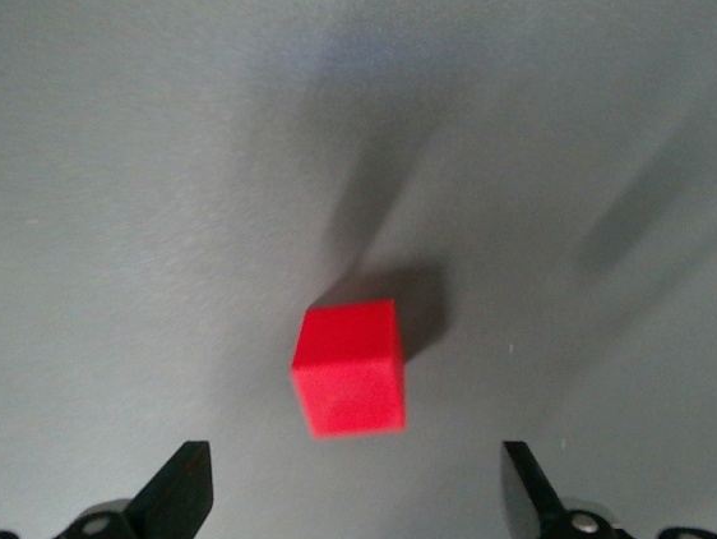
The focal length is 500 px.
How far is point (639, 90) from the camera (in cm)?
14.8
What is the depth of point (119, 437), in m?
0.244
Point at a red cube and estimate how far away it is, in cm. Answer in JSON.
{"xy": [350, 367], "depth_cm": 16.2}
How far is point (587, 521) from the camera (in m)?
0.103
